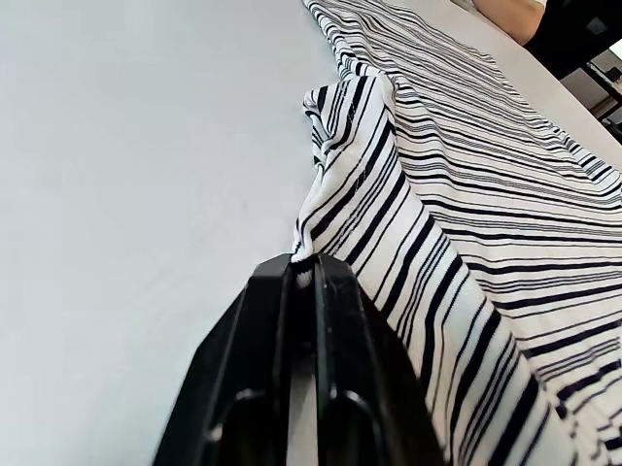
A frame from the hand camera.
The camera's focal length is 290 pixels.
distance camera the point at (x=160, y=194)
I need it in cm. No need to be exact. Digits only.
10
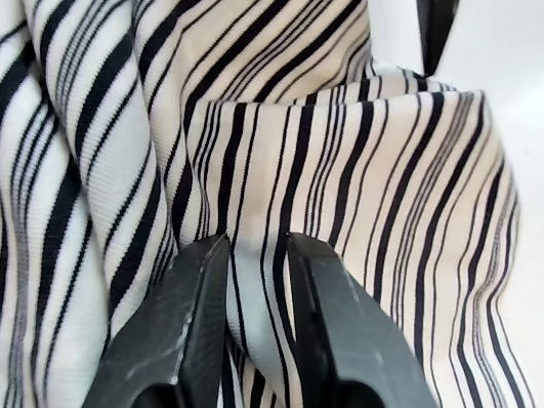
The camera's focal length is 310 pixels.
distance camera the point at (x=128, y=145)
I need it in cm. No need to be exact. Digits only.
8
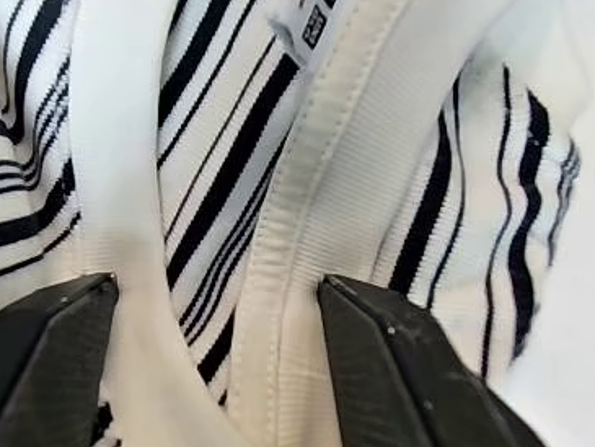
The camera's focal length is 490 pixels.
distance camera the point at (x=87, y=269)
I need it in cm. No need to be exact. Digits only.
10
